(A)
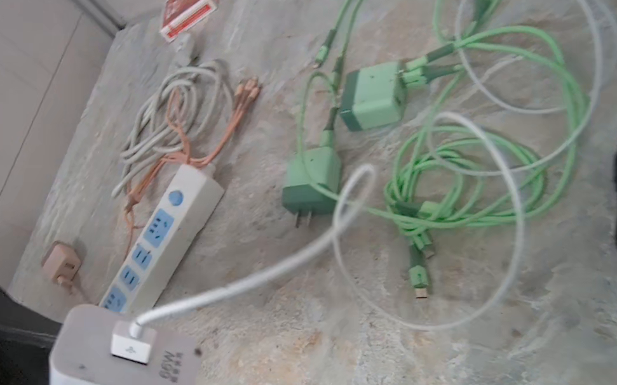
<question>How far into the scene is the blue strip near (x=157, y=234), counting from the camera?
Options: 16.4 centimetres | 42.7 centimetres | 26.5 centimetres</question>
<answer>42.7 centimetres</answer>
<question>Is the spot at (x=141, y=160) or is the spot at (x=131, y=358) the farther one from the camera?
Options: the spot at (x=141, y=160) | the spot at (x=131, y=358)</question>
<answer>the spot at (x=141, y=160)</answer>
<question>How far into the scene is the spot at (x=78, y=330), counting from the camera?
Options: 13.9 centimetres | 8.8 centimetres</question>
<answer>13.9 centimetres</answer>
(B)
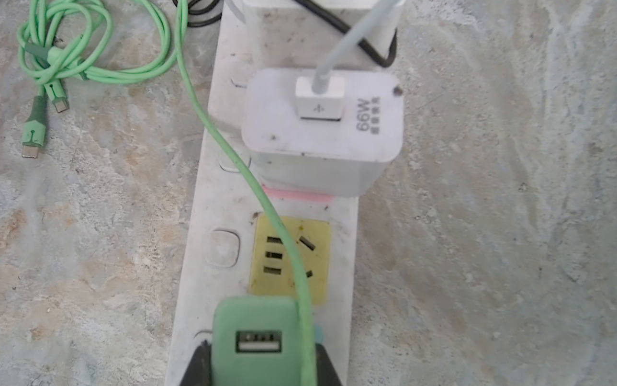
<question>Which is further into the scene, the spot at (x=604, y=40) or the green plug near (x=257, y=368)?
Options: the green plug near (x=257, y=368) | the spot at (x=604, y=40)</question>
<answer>the spot at (x=604, y=40)</answer>
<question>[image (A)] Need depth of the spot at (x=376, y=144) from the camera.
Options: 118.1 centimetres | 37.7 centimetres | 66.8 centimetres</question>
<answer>37.7 centimetres</answer>
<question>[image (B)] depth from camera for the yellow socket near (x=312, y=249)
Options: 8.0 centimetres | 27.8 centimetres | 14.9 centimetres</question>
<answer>14.9 centimetres</answer>
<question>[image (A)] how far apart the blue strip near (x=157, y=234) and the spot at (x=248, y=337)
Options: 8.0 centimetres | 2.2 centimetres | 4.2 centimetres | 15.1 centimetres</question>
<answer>15.1 centimetres</answer>
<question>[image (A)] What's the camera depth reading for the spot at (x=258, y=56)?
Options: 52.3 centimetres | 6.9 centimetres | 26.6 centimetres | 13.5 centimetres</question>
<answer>52.3 centimetres</answer>
